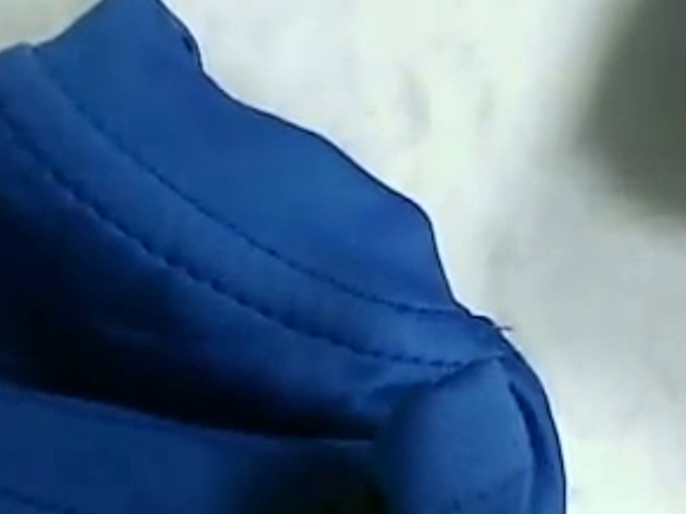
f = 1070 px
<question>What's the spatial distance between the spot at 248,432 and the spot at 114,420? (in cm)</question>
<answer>1.7</answer>
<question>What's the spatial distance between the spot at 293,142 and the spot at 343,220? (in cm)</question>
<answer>1.3</answer>
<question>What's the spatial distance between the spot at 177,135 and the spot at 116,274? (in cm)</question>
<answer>2.0</answer>
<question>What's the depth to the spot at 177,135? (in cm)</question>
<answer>14.5</answer>
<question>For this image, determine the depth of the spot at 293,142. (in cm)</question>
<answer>15.0</answer>
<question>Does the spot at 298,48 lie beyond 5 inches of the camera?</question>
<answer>Yes</answer>
